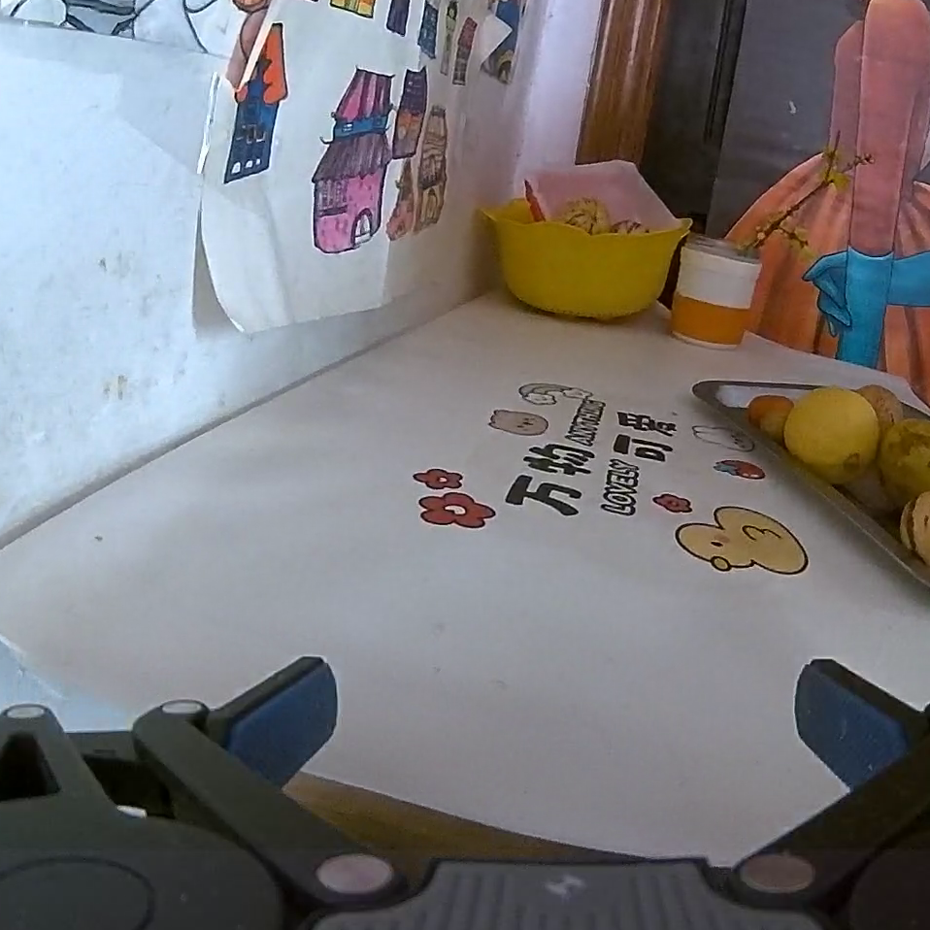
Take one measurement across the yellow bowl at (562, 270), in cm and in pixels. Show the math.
Real span: about 16.6 cm
Edge pixels: (499, 251), (667, 273)
Span in the image = sqrt((667 - 499)^2 + (273 - 251)^2) = 169 px
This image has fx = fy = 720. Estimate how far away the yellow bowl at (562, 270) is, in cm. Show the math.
Distance from the camera = focal length * real span / span in the image = 720 * 16.6 / 169 = 70.7 cm
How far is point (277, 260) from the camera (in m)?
0.330
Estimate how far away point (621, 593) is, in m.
0.254
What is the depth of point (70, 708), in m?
0.154
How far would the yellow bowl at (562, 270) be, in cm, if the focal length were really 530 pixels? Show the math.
Distance from the camera = focal length * real span / span in the image = 530 * 16.6 / 169 = 52.1 cm
